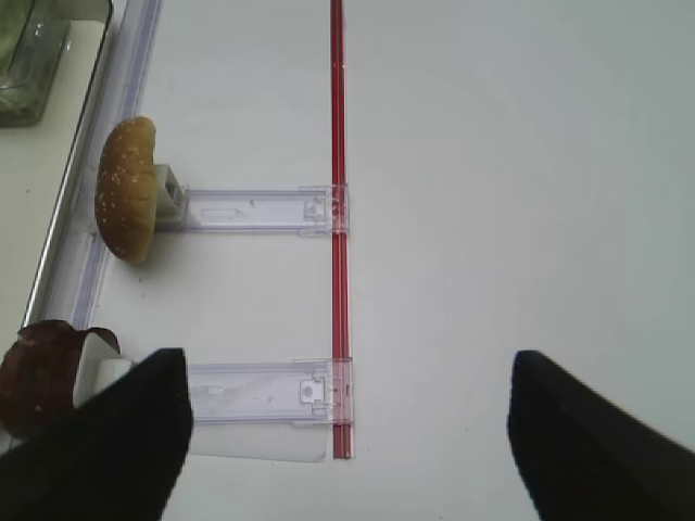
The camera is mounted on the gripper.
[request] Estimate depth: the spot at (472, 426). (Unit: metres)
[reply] It's roughly 0.316 metres from the lens.
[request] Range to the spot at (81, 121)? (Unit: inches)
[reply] The spot at (81, 121) sits about 15.3 inches away.
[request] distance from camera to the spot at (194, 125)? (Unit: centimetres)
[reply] 41.6 centimetres, roughly.
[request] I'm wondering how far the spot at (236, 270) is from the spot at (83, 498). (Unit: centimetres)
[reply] My estimate is 28.6 centimetres.
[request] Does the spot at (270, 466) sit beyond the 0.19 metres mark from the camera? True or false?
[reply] True.
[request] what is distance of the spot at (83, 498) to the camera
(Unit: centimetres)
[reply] The camera is 7.6 centimetres from the spot at (83, 498).
